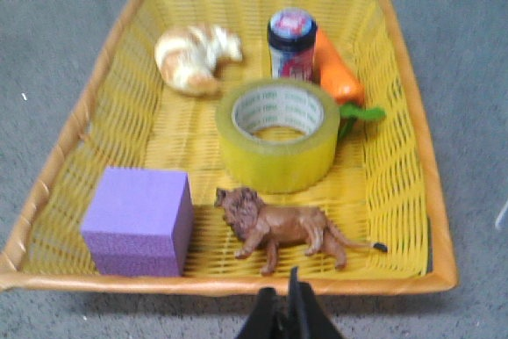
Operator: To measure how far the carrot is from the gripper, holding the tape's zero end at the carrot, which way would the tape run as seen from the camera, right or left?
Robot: Left.
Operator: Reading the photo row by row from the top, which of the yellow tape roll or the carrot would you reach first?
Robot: The carrot.
